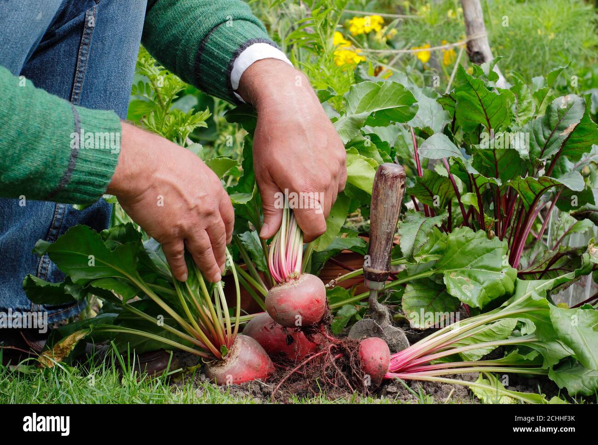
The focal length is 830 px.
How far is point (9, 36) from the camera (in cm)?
86.6
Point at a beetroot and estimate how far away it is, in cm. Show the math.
Position in the image: (278, 338)
Edges: (247, 323), (311, 352)
Apparent size = √((311 − 247)² + (352 − 323)²) = 70 px
True size ≈ 8.0 cm
Distance = focal length × true size / apparent size = 830 × 8.0 / 70 = 94.9 cm
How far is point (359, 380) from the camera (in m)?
0.866
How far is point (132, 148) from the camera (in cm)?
78.1
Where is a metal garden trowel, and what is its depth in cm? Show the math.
Position in the image: (381, 256)
Edges: (388, 163), (392, 351)
Apparent size = √((392 − 388)² + (351 − 163)²) = 188 px
True size ≈ 19.9 cm
Distance = focal length × true size / apparent size = 830 × 19.9 / 188 = 87.9 cm
